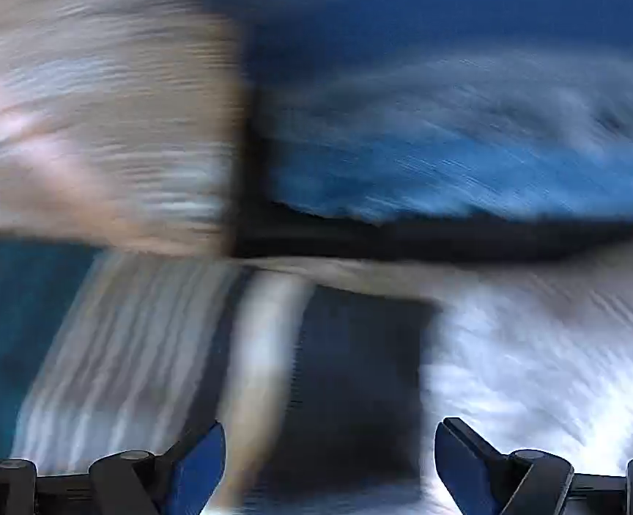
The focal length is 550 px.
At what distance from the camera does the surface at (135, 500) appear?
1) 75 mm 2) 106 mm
1
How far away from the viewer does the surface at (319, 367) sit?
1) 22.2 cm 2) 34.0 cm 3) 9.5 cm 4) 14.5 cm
1
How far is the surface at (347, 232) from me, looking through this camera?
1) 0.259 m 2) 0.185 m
1
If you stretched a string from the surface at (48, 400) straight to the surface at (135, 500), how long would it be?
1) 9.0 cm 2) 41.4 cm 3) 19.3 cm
3
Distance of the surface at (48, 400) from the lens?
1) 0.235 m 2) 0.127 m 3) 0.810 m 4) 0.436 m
1
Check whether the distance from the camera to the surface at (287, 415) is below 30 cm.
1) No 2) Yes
2
